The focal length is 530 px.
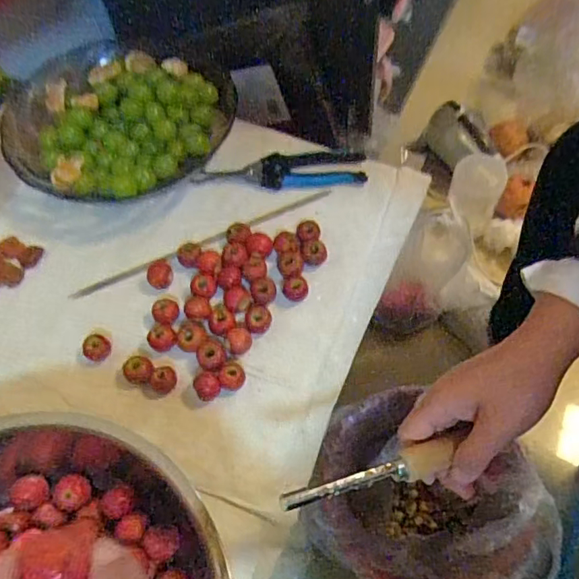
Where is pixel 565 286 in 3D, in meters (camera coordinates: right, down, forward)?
(0.181, -0.002, 0.339)

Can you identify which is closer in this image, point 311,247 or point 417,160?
point 311,247

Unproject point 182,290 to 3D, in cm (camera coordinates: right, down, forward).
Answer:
(-10.6, 0.1, 52.7)

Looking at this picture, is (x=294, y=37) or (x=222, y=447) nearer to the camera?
(x=222, y=447)

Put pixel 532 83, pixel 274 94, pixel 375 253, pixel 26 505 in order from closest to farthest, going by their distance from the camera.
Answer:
pixel 26 505 < pixel 375 253 < pixel 274 94 < pixel 532 83

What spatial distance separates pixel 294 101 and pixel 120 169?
0.435 metres

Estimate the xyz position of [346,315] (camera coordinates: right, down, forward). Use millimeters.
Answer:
(56, 26, 520)

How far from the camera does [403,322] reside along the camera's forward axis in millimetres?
809

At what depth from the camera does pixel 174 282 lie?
532 millimetres

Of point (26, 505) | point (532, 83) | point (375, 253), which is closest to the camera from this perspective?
point (26, 505)

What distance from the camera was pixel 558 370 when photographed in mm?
329

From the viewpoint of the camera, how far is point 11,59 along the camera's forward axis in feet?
2.102

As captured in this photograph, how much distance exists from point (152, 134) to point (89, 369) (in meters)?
0.261

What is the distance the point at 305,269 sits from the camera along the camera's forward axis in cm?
52.5

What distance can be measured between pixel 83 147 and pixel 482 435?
0.504 metres

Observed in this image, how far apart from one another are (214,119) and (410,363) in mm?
470

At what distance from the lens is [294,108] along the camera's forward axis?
0.937m

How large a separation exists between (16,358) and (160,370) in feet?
0.468

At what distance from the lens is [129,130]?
0.590 meters

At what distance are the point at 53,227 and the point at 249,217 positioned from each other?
20.7 cm

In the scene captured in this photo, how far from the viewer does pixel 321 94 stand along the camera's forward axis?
916mm

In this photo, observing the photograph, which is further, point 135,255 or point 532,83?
point 532,83

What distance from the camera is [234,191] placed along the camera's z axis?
0.585 meters
